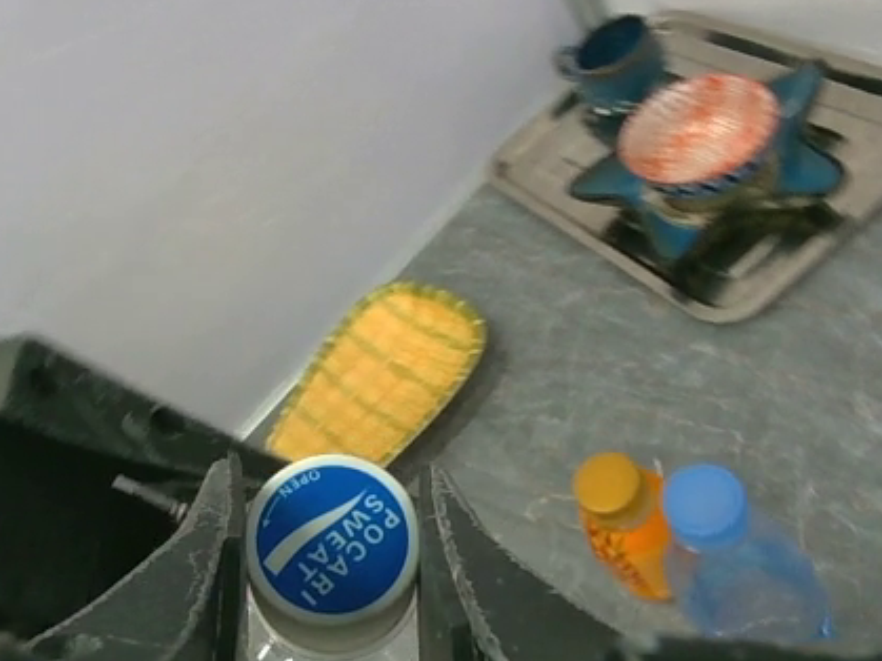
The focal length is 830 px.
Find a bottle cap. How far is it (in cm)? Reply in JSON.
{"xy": [333, 542], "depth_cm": 13.2}
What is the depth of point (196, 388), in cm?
86.4
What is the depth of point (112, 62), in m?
0.678
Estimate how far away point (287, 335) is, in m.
0.896
